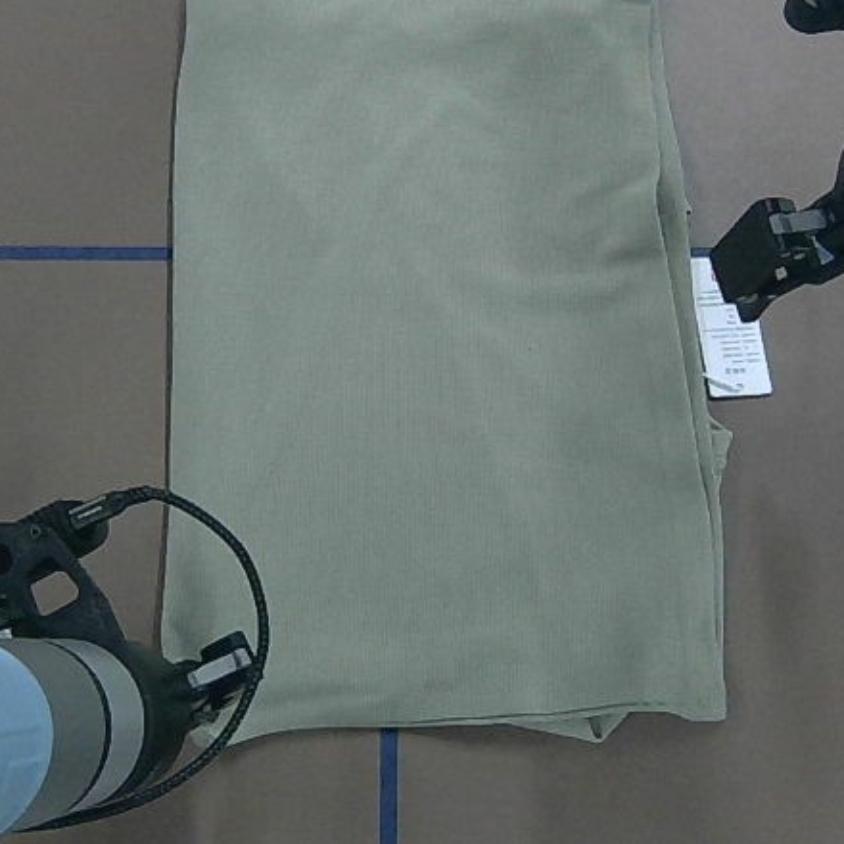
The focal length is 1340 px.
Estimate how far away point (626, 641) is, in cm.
79.3
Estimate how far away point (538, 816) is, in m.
0.771
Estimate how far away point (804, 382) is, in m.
0.866
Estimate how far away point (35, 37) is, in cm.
96.4
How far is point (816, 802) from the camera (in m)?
0.783
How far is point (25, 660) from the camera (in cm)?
50.2
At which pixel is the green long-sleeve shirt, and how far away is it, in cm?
(445, 455), 85.0 cm
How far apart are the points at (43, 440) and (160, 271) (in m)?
0.136
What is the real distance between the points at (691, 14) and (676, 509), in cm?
37.9
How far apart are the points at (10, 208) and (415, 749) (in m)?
0.452
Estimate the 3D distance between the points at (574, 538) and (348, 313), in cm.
20.9
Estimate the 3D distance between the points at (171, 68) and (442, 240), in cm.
23.1
